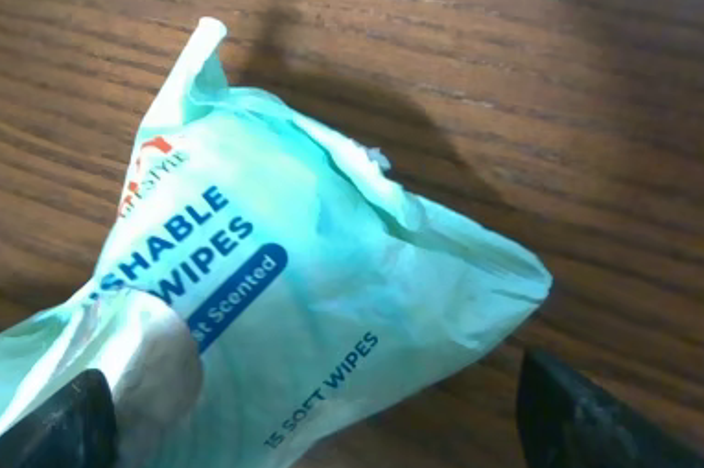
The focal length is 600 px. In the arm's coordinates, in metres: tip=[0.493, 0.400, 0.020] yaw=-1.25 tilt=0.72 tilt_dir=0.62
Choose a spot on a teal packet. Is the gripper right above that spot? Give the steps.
Teal packet: pixel (297, 292)
Spot straight below the gripper: (301, 417)
Gap right in the picture ≈ 0.002 m
Gap up in the picture ≈ 0.019 m
Picture right, in the arm's axes = (cos(yaw), sin(yaw)) = (cos(-1.25), sin(-1.25)) = (0.315, -0.949)
Picture up, in the arm's axes = (-sin(yaw), cos(yaw)) = (0.949, 0.315)
Move = gap right × picture right + gap up × picture up = 0.002 × (0.315, -0.949) + 0.019 × (0.949, 0.315) = (0.019, 0.004) m
New position = tip + move = (0.493, 0.400) + (0.019, 0.004) = (0.512, 0.404) m
Distance to move = √(0.019² + 0.004²) = 0.019 m
Lined up (within 0.02 m)? 0.019 < 0.02, so yes
